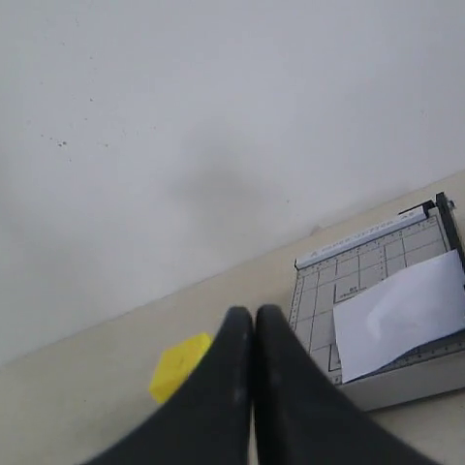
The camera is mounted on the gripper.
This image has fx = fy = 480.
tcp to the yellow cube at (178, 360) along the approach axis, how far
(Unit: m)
0.326 m
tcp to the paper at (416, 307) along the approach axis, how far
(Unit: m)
0.247 m
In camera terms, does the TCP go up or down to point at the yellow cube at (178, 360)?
down
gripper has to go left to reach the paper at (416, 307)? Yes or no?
no
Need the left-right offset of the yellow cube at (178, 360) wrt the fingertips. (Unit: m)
left by 0.079 m
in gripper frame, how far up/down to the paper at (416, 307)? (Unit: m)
down by 0.144 m
